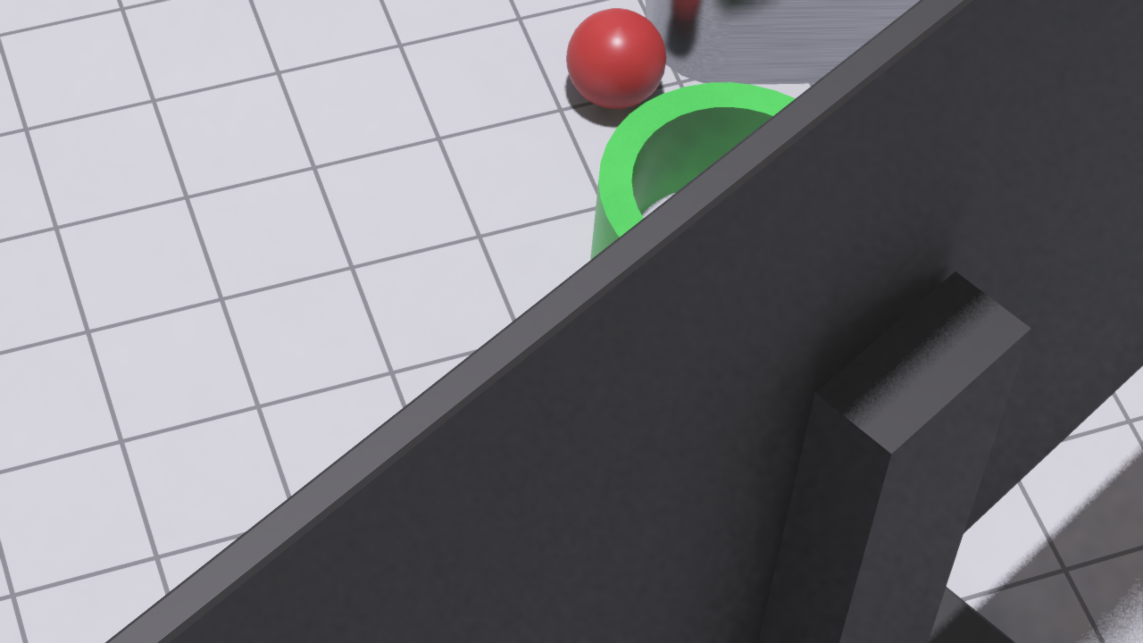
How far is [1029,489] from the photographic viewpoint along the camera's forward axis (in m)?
1.000

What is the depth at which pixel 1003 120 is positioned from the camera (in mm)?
662

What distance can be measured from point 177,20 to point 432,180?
0.132 meters

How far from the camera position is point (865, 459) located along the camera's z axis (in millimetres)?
679

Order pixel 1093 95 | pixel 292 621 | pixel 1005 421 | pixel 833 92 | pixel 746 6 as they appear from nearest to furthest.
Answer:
1. pixel 292 621
2. pixel 833 92
3. pixel 1093 95
4. pixel 1005 421
5. pixel 746 6

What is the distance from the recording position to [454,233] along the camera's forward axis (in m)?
1.054

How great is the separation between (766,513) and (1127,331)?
8.67 inches

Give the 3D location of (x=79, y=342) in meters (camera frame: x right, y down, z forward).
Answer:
(-0.183, 0.008, 1.014)

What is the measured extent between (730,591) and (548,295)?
0.212 metres

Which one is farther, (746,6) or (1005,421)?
(746,6)

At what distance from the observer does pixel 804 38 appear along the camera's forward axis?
1087 mm

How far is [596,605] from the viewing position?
65.8 centimetres

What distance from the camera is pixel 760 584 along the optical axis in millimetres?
751

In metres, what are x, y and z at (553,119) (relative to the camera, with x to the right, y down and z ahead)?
(-0.007, -0.081, 1.091)

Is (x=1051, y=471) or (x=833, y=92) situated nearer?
(x=833, y=92)

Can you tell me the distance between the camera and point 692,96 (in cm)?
103.8

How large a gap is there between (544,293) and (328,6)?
0.168 m
